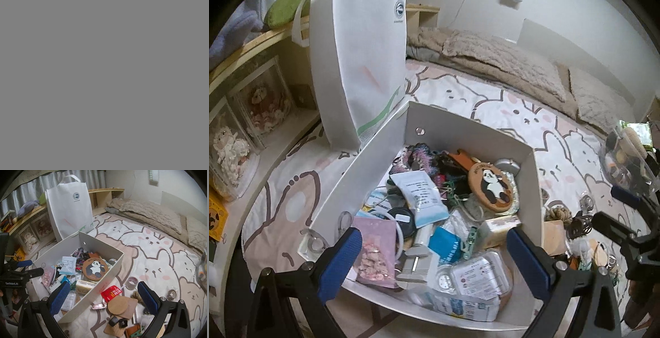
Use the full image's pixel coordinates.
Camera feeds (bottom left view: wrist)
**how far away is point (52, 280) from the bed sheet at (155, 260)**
50.4 centimeters.

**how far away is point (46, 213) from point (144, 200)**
116.4 centimeters.

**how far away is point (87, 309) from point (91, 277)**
12.4 centimeters.

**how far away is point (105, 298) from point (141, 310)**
14.2 centimeters.

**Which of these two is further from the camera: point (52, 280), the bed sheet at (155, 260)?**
The bed sheet at (155, 260).

